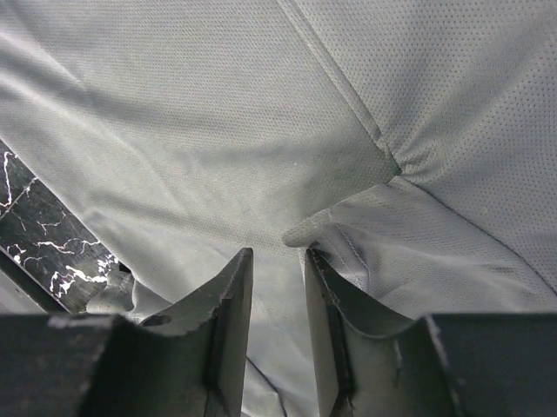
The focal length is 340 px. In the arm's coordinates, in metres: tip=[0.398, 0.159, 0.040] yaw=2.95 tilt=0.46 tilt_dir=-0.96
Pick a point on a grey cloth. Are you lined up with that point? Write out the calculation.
Grey cloth: pixel (194, 128)
Going straight down, the gripper lands at: (298, 220)
Error right in the picture ~ -0.054 m
Error up in the picture ~ 0.043 m
Picture right, in the arm's axes = (cos(yaw), sin(yaw)) = (cos(2.95), sin(2.95)) = (-0.982, 0.190)
Picture up, in the arm's axes = (-sin(yaw), cos(yaw)) = (-0.190, -0.982)
Move = error right * picture right + error up * picture up = -0.054 * (-0.982, 0.190) + 0.043 * (-0.190, -0.982) = (0.045, -0.052) m
New position = tip + move = (0.398, 0.159) + (0.045, -0.052) = (0.443, 0.107) m
Distance to move = sqrt(0.045**2 + (-0.052)**2) = 0.069 m
Lined up (within 0.02 m)? 0.069 >= 0.02, so no
